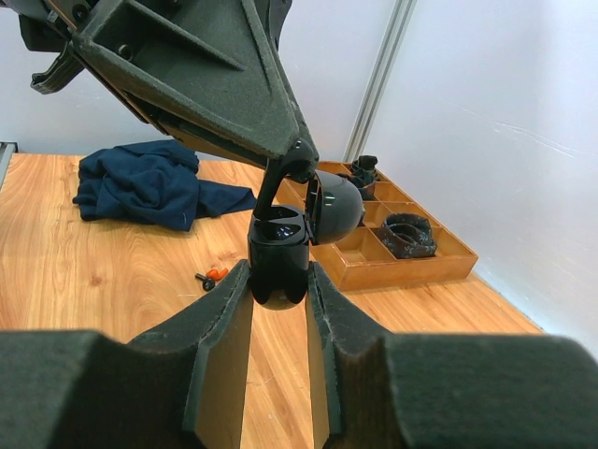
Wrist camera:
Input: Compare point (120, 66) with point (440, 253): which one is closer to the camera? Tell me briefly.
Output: That's point (120, 66).
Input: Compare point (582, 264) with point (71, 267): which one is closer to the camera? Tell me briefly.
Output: That's point (71, 267).
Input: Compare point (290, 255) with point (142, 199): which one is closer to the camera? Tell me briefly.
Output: That's point (290, 255).
